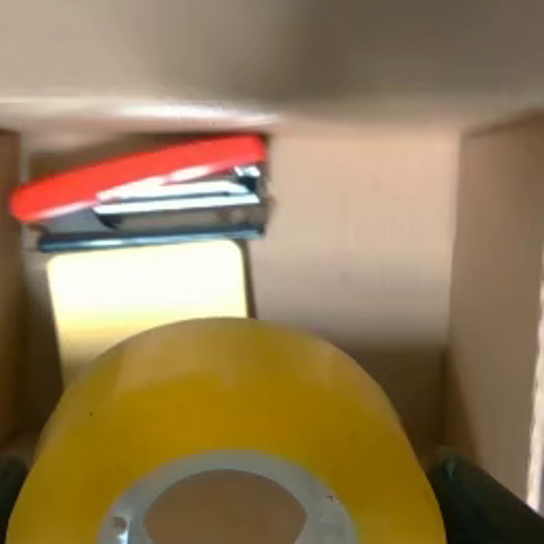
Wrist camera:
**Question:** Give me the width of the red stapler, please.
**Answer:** 0.037 m.

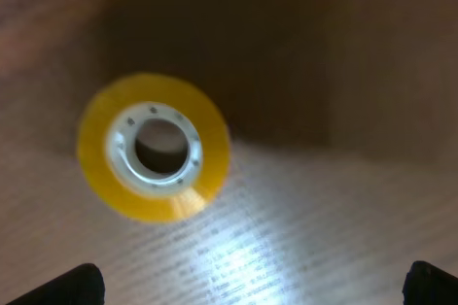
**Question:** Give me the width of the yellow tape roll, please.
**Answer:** 0.055 m.

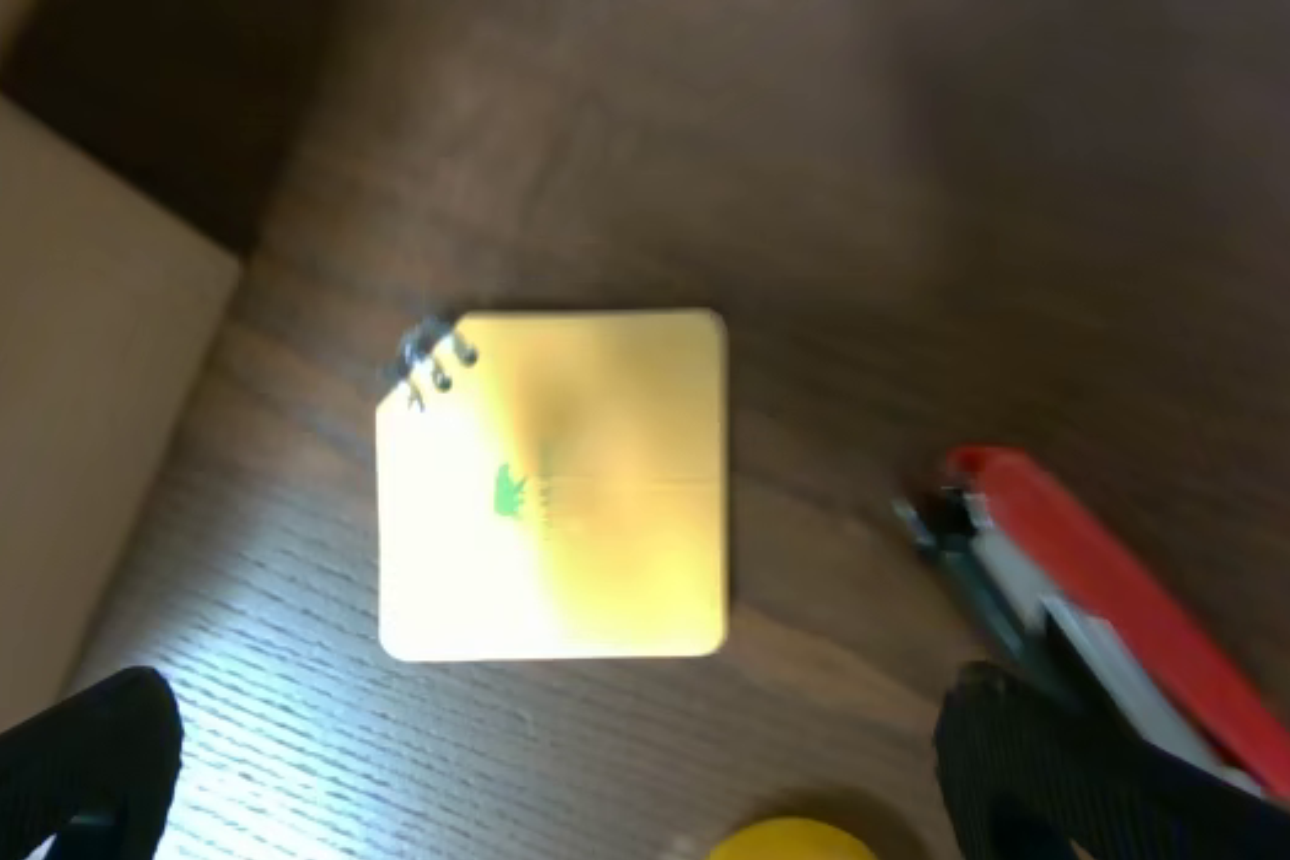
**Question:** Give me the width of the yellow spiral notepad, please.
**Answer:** 0.083 m.

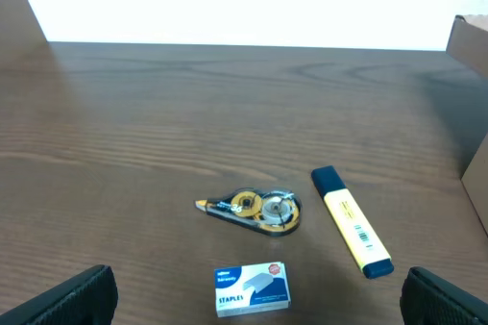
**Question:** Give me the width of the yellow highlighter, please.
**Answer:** 0.024 m.

